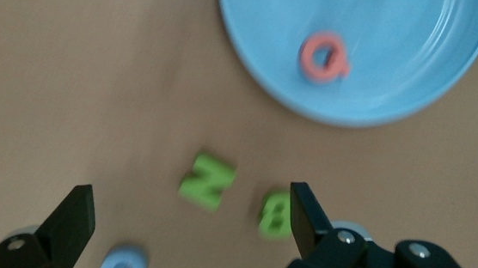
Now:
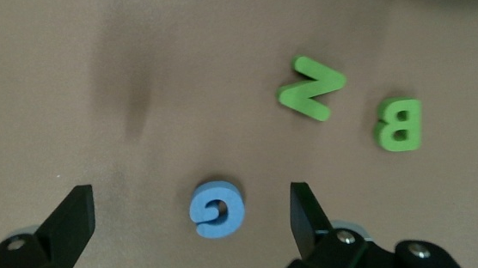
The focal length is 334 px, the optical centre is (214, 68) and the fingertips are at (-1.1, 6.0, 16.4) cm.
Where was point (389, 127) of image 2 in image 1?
[267, 216]
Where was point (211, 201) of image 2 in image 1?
[119, 264]
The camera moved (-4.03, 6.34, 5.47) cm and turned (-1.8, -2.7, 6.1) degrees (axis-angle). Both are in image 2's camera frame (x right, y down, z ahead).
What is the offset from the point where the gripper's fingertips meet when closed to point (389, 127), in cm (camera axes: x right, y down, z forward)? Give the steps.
In image 1: (267, 216)
Lens distortion: small
Corrected for the turn = (267, 216) rotated by (1.8, 2.7, -6.1) degrees = (297, 198)
Shift in x = 297 − 389 = -92 px
Pixels from centre = 297 − 214 = 83 px
Depth = (focal length × move right − pixels from centre × move ahead) / shift = (334 × (-4.03) − 83 × 5.47) / (-92) = (-1346.02 − 454.01) / (-92) = -1800.03 / (-92) = 19.6 cm
Right of the camera = (x − centre x) × depth / focal length = (389 − 214) × 19.6 / 334 = 10.3 cm
Down from the camera = (y − centre y) × depth / focal length = (127 − 68) × 19.6 / 334 = 3.5 cm
Offset = (right, down, depth) − fingertips = (10.3, 3.5, 19.6) − (-1.1, 6.0, 16.4) = (11.4, -2.5, 3.2) cm
Between the fingers? no
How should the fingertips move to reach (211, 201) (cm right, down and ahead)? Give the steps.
In image 1: (119, 264)
Lens distortion: small
Corrected for the turn = (119, 264) rotated by (1.8, 2.7, -6.1) degrees = (157, 256)
Shift in y = 256 − 201 = 55 px
Pixels from centre = 256 − 68 = 188 px
Depth = (focal length × move down − pixels from centre × move ahead) / shift = (334 × 6.34 − 188 × 5.47) / 55 = (2117.56 − 1028.36) / 55 = 1089.2 / 55 = 19.8 cm
Right of the camera = (x − centre x) × depth / focal length = (211 − 214) × 19.8 / 334 = -0.2 cm
Down from the camera = (y − centre y) × depth / focal length = (201 − 68) × 19.8 / 334 = 7.9 cm
Offset = (right, down, depth) − fingertips = (-0.2, 7.9, 19.8) − (-1.1, 6.0, 16.4) = (0.9, 1.9, 3.4) cm
Between the fingers? no
